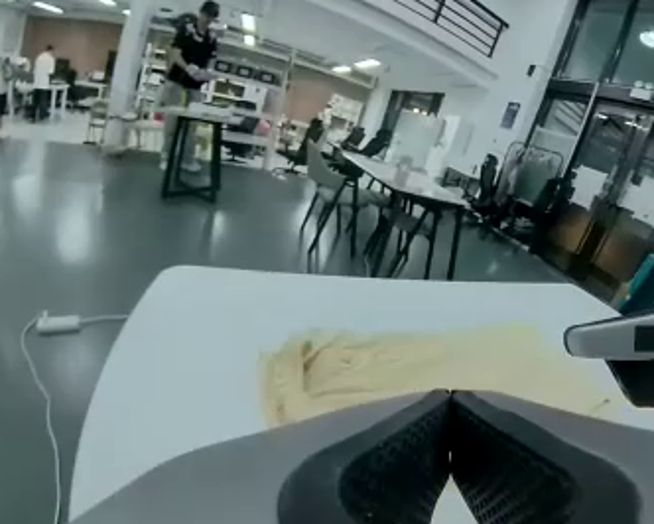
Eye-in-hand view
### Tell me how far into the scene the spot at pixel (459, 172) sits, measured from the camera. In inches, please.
186.4 in

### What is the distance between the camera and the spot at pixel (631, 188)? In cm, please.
224.7 cm

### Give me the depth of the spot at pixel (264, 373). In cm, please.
35.1 cm

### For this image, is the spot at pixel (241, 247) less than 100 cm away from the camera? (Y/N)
N

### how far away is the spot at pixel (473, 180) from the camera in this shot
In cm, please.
423.1 cm

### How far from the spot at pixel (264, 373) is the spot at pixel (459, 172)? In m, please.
5.258 m

